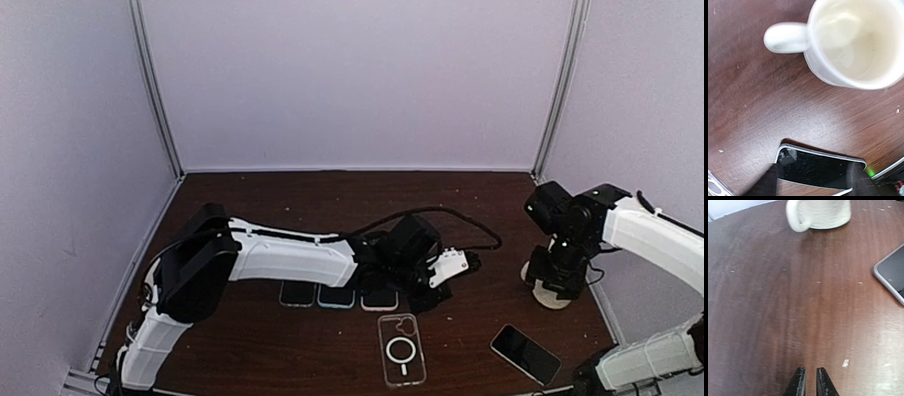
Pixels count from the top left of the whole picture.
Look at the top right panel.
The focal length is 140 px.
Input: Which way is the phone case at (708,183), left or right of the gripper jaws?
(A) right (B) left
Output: B
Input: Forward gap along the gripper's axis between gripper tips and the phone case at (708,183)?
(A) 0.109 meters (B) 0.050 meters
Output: B
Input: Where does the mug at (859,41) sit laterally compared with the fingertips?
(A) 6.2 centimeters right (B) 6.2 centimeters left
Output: A
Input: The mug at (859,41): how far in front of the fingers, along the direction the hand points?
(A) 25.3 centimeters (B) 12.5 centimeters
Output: B
